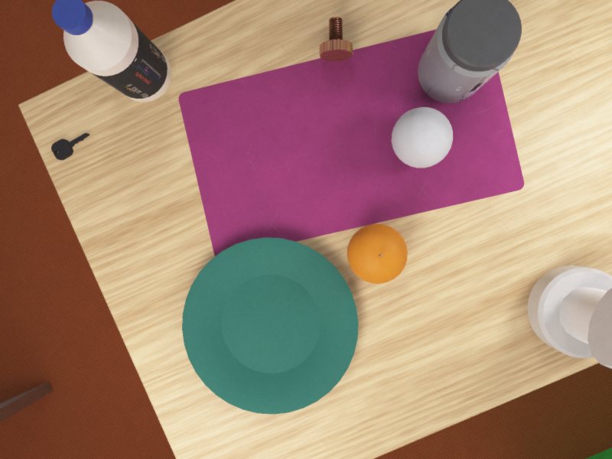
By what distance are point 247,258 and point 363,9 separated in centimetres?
32.7

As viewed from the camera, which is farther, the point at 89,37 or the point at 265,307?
the point at 265,307

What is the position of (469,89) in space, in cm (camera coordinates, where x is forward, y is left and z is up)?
(49.2, -17.3, 14.8)

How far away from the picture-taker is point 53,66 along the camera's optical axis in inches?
60.00

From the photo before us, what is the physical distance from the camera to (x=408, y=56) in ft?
1.813

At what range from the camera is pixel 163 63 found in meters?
0.539

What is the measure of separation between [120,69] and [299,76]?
0.202 meters

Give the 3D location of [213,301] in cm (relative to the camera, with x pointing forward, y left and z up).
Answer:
(55.7, 11.0, -8.7)

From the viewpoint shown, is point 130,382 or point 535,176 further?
point 130,382

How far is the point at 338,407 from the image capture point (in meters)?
0.561

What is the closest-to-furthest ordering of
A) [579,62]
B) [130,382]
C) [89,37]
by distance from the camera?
[89,37] → [579,62] → [130,382]

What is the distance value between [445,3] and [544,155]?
0.214 meters

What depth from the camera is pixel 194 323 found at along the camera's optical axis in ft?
1.817

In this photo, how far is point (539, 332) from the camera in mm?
527

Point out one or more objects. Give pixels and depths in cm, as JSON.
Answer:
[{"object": "ball", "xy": [422, 137], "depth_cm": 48.7}, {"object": "bottle", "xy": [112, 48], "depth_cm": 44.1}, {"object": "key", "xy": [66, 147], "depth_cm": 57.0}, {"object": "bolt", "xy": [336, 43], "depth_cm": 51.9}]

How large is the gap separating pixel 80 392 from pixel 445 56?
61.34 inches

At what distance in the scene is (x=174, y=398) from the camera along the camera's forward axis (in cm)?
57.0

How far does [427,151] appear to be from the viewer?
1.617ft
